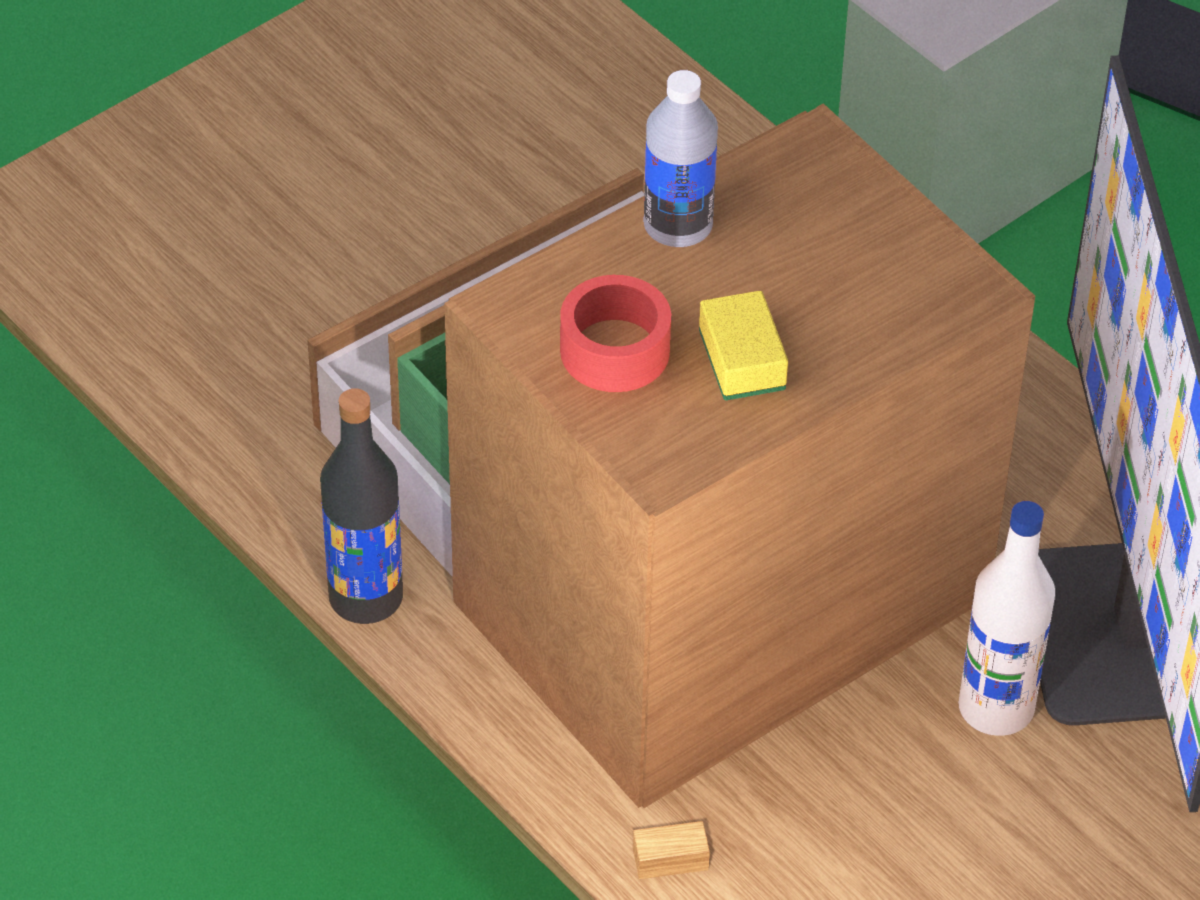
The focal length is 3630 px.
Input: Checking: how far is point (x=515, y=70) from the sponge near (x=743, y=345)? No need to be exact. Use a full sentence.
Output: The distance of point (x=515, y=70) from the sponge near (x=743, y=345) is about 3 feet.
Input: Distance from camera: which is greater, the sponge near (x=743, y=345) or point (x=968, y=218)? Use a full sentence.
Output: Of the two, the sponge near (x=743, y=345) and point (x=968, y=218), the farther is point (x=968, y=218).
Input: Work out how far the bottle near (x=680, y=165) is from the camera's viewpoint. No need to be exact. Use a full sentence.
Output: The camera sees the bottle near (x=680, y=165) at a depth of 11 feet.
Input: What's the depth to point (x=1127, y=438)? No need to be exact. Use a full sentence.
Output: From the viewpoint of this photo, point (x=1127, y=438) is 12 feet away.
